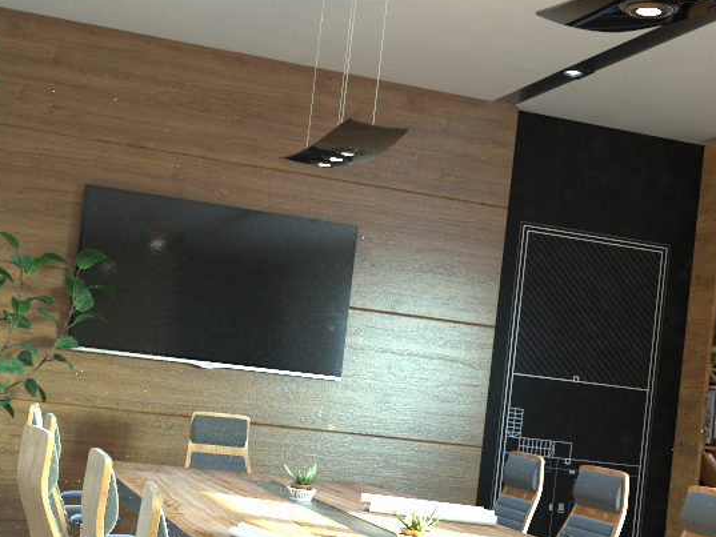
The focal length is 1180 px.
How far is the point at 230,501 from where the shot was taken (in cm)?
533

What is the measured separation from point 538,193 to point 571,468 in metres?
2.21

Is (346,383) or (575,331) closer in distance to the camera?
(346,383)

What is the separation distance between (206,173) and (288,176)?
62 cm

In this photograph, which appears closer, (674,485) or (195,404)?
(195,404)

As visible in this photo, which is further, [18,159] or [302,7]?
[18,159]

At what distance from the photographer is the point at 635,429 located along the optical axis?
9.70 metres

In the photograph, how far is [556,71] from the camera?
27.4 feet

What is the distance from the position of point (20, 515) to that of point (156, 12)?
354 centimetres

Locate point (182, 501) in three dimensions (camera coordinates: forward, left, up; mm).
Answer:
(5096, 771, -1022)

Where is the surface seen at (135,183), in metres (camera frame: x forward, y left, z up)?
(8.36, 1.58, 0.61)

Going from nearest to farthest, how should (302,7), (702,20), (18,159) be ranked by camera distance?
(702,20) → (302,7) → (18,159)

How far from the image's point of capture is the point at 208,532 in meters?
4.21

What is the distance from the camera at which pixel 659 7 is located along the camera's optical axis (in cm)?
338

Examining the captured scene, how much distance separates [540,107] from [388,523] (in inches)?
194

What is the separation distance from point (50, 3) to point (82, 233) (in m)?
1.56

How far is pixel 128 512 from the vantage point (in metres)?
8.20

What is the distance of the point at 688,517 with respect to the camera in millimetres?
5235

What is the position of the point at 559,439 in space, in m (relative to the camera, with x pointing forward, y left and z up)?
(9.46, -1.60, -1.36)

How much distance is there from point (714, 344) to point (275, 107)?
12.7 feet

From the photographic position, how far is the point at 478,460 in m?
9.11

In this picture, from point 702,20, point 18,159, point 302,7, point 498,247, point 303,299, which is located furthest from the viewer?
point 498,247

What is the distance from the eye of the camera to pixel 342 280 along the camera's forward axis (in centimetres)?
876
